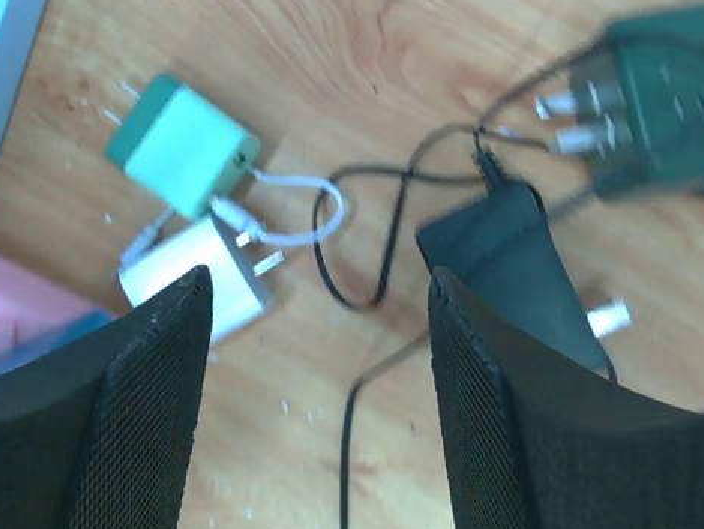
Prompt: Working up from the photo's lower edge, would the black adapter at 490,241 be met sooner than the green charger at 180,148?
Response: Yes

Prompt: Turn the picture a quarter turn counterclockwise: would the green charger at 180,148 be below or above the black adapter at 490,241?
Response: Below

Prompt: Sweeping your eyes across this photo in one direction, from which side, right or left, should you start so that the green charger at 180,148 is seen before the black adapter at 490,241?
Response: Left

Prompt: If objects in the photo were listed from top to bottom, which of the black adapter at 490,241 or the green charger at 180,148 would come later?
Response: The black adapter

